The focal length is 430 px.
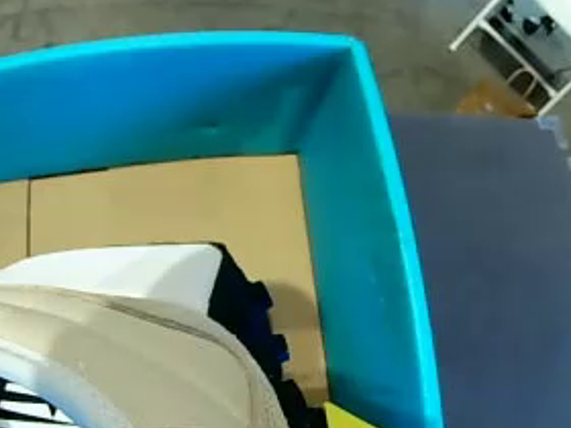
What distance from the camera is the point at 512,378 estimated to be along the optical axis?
32.5 centimetres

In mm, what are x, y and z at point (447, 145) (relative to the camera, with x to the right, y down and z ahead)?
(153, -67, 385)

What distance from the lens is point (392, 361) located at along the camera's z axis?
0.638ft

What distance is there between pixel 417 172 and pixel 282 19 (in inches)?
47.21

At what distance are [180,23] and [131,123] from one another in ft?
4.00

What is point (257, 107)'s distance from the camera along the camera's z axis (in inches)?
10.38

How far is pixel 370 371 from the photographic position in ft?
0.73

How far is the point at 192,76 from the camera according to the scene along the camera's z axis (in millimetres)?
222

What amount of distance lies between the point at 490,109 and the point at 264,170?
115.7 cm

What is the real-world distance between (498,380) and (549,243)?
152 mm

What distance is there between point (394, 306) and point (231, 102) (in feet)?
0.50

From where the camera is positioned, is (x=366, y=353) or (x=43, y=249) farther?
(x=43, y=249)

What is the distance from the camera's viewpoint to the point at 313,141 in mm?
295

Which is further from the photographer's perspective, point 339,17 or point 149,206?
point 339,17

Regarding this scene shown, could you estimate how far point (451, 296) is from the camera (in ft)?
1.11

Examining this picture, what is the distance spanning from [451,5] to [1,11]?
1812 mm

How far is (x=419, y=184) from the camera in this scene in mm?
365

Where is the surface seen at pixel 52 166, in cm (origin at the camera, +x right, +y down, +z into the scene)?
(-17.1, -3.8, 28.2)

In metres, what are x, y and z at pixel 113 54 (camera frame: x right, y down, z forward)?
(-0.084, -0.080, 0.189)

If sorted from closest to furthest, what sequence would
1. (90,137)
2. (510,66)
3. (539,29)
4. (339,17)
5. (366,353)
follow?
(366,353) < (90,137) < (339,17) < (510,66) < (539,29)

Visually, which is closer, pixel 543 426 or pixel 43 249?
pixel 43 249

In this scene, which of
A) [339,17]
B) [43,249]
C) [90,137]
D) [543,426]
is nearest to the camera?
[90,137]

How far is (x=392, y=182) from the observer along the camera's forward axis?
19.2cm
